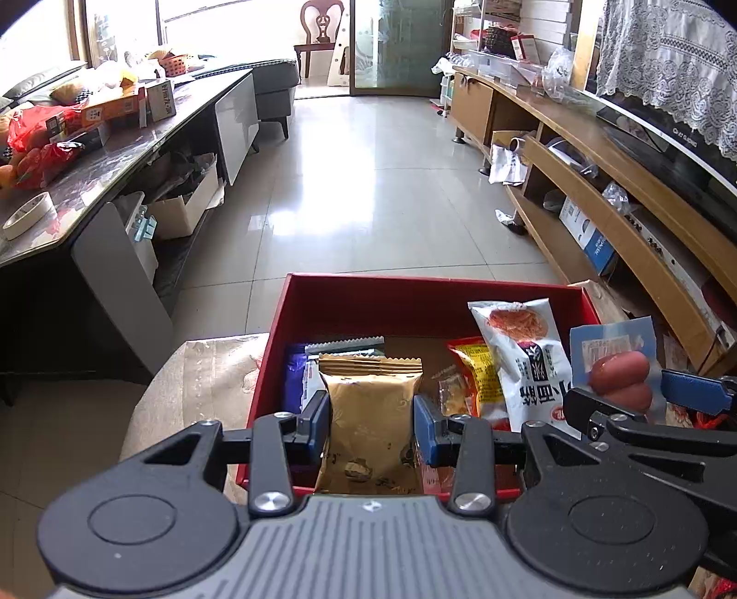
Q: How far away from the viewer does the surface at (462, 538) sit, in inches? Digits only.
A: 2.0
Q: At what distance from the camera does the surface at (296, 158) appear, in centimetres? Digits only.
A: 121.2
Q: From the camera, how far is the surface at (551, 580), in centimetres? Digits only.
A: 3.6
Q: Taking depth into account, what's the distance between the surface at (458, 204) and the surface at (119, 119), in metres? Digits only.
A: 0.966
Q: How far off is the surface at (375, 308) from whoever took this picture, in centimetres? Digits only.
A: 29.8
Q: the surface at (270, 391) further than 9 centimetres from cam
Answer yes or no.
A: yes
